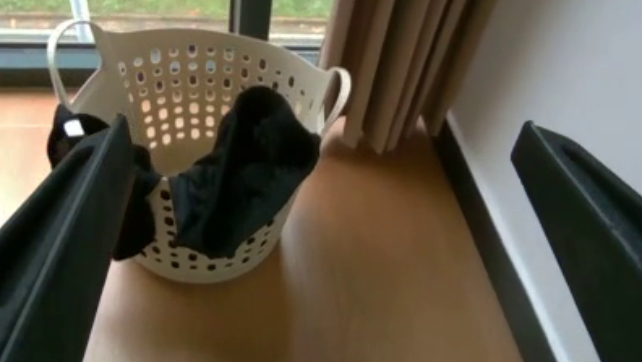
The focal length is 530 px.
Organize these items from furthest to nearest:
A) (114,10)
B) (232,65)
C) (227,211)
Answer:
(114,10) → (232,65) → (227,211)

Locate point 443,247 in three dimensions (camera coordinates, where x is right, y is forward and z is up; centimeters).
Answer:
(24.8, 109.6, -13.6)

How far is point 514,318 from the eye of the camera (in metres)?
0.984

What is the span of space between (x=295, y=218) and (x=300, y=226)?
0.022 metres

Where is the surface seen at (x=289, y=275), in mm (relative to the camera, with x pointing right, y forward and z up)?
(-61, 998, -178)

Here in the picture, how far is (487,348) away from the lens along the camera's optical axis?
0.953 meters

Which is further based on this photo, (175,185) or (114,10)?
(114,10)

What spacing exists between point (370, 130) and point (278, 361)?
1.807 ft

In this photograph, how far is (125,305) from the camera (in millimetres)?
907

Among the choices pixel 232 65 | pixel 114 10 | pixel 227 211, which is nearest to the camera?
pixel 227 211

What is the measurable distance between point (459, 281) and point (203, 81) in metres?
0.621

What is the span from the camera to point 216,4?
129.3 centimetres

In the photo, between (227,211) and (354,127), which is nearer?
(227,211)

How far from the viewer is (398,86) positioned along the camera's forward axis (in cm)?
108.3

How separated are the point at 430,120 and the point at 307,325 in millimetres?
603

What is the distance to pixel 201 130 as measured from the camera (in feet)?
3.366

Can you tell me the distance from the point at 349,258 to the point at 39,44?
3.081ft

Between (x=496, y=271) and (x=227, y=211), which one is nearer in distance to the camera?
(x=227, y=211)

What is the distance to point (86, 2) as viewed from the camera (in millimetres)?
1248

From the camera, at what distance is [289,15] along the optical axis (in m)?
1.338

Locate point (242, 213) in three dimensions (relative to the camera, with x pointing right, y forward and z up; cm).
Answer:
(-10.1, 66.5, -4.1)

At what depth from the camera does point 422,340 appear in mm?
948

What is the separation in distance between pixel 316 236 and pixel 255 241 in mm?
194
